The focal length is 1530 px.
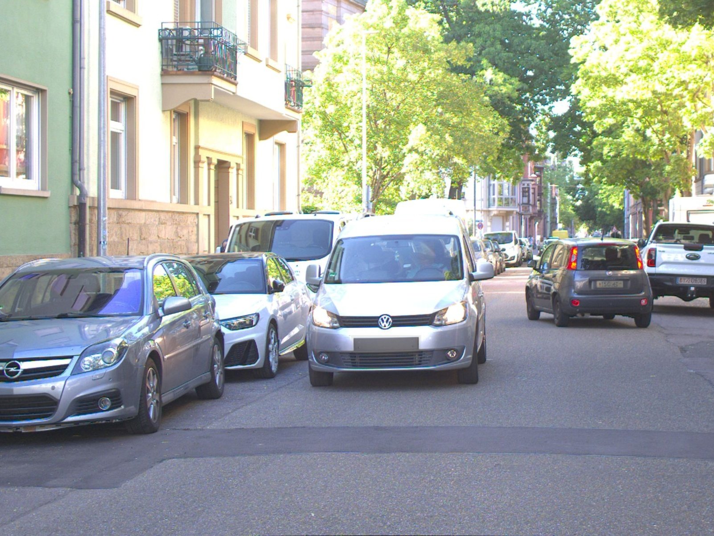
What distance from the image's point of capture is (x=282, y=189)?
39.0 meters

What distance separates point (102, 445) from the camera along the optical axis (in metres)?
11.7

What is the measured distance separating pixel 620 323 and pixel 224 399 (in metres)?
13.2

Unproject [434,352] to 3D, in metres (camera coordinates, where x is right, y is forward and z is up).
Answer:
(0.79, 15.49, -0.85)

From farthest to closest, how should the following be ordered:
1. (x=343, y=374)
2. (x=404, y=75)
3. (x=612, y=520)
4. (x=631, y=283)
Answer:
(x=404, y=75), (x=631, y=283), (x=343, y=374), (x=612, y=520)

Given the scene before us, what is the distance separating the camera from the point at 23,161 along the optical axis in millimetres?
22012

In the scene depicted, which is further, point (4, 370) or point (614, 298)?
point (614, 298)

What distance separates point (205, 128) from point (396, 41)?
28.9 m

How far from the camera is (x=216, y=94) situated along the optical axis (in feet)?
95.4

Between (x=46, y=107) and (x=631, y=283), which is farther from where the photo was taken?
(x=631, y=283)

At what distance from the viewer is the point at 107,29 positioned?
2500 cm

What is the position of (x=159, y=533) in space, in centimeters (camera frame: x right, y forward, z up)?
(-104, 805, -139)

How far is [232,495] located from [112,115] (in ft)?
55.2

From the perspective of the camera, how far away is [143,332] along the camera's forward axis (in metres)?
12.1

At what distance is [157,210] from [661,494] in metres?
19.7

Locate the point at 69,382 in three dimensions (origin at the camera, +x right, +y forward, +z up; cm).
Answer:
(-215, 1148, -85)

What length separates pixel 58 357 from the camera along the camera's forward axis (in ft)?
37.7

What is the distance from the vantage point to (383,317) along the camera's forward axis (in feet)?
51.3

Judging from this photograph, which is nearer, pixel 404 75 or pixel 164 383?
pixel 164 383

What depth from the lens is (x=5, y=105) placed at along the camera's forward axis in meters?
20.8

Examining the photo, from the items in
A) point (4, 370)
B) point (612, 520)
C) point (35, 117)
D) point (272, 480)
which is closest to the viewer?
point (612, 520)

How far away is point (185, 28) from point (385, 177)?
1305 inches

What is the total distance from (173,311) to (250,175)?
22.5m
